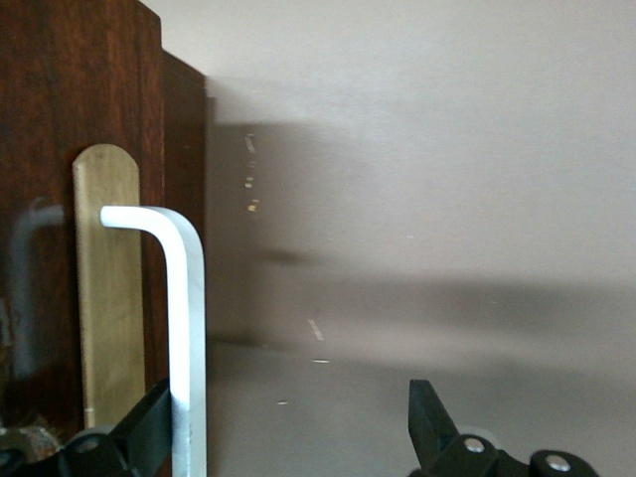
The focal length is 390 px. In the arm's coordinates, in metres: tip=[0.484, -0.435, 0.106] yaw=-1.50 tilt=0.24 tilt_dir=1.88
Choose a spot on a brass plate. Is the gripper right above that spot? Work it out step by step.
Brass plate: at (107, 283)
Going straight down, the gripper lands at: (343, 306)
Offset right in the image ≈ -0.070 m
Offset up in the image ≈ 0.049 m
Image right, in the arm's axes = (cos(yaw), sin(yaw)) = (cos(-1.50), sin(-1.50)) = (0.071, -0.997)
Image up, in the arm's axes = (-sin(yaw), cos(yaw)) = (0.997, 0.071)
Move = offset right × image right + offset up × image up = -0.070 × (0.071, -0.997) + 0.049 × (0.997, 0.071) = (0.044, 0.073) m
Goal = tip + move = (0.484, -0.435) + (0.044, 0.073) = (0.528, -0.362) m
Distance to move = √(0.044² + 0.073²) = 0.085 m
Lined up (within 0.02 m)? 0.085 ≥ 0.02, so no
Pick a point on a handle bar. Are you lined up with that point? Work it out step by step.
Handle bar: at (186, 339)
Going straight down, the gripper lands at: (343, 306)
Offset right in the image ≈ -0.029 m
Offset up in the image ≈ 0.033 m (measured in the arm's xy plane; from this camera angle, the point appears below the landing spot)
Image right, in the arm's axes = (cos(yaw), sin(yaw)) = (cos(-1.50), sin(-1.50)) = (0.071, -0.997)
Image up, in the arm's axes = (-sin(yaw), cos(yaw)) = (0.997, 0.071)
Move = offset right × image right + offset up × image up = -0.029 × (0.071, -0.997) + 0.033 × (0.997, 0.071) = (0.031, 0.031) m
Goal = tip + move = (0.484, -0.435) + (0.031, 0.031) = (0.515, -0.404) m
Distance to move = √(0.031² + 0.031²) = 0.044 m
Lined up (within 0.02 m)? 0.044 ≥ 0.02, so no
